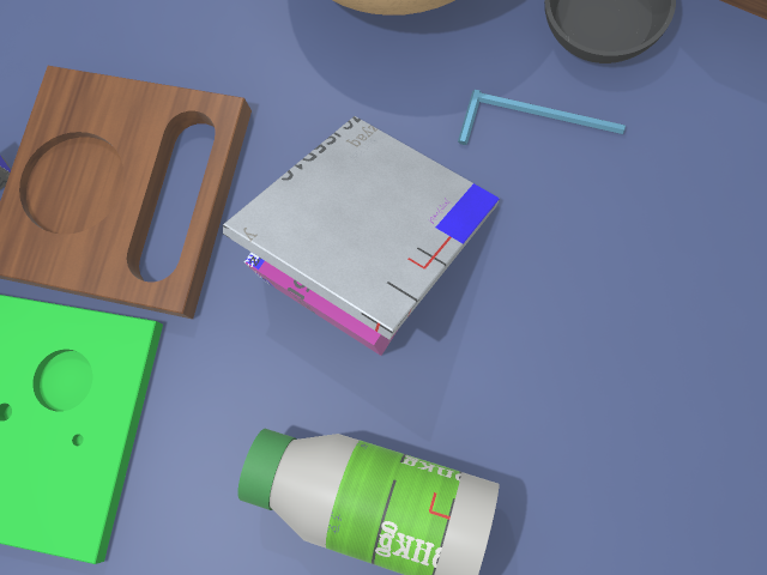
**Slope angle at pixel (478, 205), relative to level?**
About 31°

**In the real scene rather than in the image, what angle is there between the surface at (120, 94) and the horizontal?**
About 0°

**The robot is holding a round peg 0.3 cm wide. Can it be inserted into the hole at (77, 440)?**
Yes

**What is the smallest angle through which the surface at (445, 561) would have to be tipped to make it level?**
About 28°

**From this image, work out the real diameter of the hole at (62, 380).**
About 2.8 cm

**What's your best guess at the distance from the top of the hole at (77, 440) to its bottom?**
About 0.4 cm

